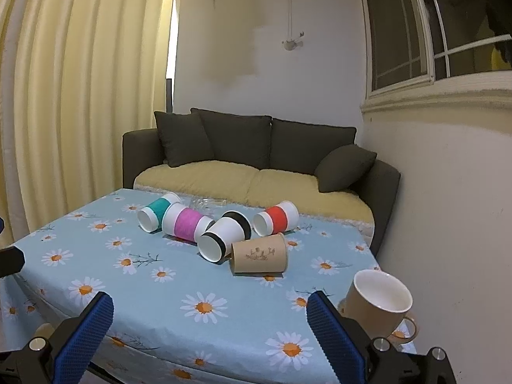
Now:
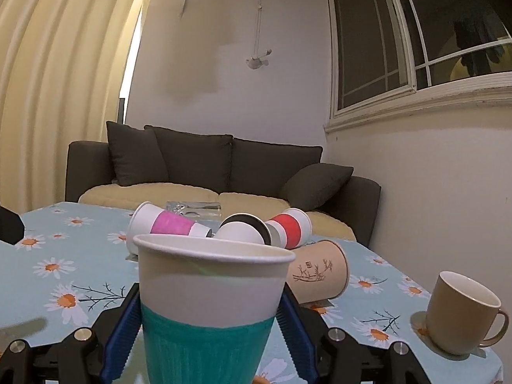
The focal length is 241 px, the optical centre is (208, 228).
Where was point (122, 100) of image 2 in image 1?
[169, 80]
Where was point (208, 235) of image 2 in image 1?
[207, 226]
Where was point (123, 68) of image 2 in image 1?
[166, 54]
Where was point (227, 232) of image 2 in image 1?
[219, 225]
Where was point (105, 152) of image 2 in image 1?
[155, 138]
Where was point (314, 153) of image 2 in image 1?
[347, 134]
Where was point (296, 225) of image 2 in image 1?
[283, 216]
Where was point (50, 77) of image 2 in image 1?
[97, 78]
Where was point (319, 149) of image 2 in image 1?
[353, 130]
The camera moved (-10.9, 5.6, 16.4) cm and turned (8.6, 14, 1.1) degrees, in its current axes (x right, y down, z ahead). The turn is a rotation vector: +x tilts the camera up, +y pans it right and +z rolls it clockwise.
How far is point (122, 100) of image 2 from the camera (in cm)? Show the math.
Match in image 1: (169, 80)
Lens distortion: too large to triangulate
Depth by eye ≈ 156.0 cm
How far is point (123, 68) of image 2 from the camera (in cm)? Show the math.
Match in image 1: (166, 54)
Lens distortion: too large to triangulate
Depth by eye ≈ 142.3 cm
